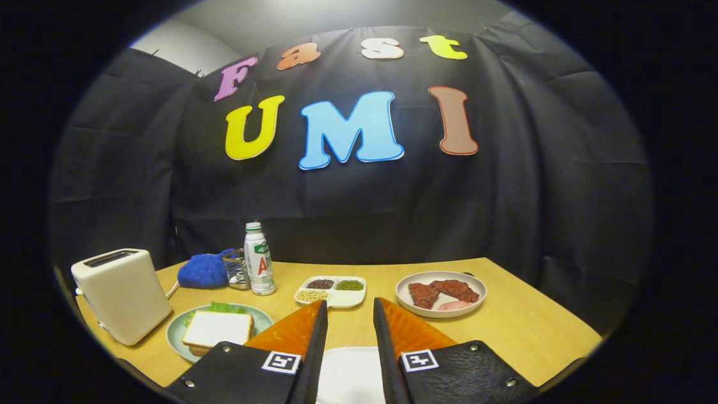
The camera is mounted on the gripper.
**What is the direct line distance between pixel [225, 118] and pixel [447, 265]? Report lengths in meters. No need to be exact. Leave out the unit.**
1.17

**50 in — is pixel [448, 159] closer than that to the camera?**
yep

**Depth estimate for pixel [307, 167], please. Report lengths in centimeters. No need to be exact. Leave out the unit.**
69

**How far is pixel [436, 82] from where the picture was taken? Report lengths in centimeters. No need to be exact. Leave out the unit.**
62

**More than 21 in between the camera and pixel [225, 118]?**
yep

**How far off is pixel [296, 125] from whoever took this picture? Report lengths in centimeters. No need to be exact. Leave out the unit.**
71

